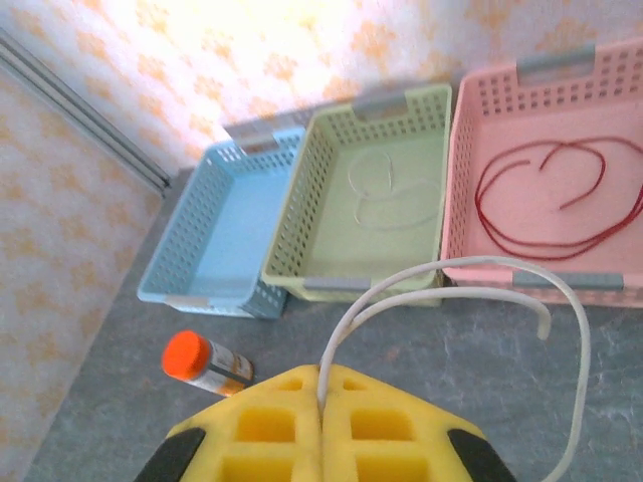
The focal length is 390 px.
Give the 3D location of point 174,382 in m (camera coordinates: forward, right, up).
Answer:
(0.557, -0.216, -0.206)

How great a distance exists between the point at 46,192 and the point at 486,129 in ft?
2.44

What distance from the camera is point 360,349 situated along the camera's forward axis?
0.46 m

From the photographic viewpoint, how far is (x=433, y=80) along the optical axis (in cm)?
53.1

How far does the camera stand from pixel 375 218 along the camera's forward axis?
549mm

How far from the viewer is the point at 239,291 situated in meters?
0.59

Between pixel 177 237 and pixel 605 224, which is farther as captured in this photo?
pixel 177 237

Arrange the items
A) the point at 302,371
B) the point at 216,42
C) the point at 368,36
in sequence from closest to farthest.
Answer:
the point at 302,371 < the point at 368,36 < the point at 216,42

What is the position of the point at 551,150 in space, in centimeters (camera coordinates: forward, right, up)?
(48.5, 28.1, 10.9)

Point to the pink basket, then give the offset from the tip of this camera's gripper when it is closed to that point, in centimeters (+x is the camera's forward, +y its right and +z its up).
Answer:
(457, 182), offset (35.2, 15.0, 9.8)

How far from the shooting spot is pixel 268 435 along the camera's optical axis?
0.237 ft

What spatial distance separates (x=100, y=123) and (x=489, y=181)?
2.349 ft

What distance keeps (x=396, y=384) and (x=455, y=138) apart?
0.942 feet

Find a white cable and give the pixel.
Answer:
(503, 261)

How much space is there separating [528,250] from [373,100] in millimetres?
291

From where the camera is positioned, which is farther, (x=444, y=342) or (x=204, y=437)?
(x=444, y=342)

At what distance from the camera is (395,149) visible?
0.60m

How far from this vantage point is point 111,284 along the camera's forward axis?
2.610 feet

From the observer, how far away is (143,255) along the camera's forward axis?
753mm
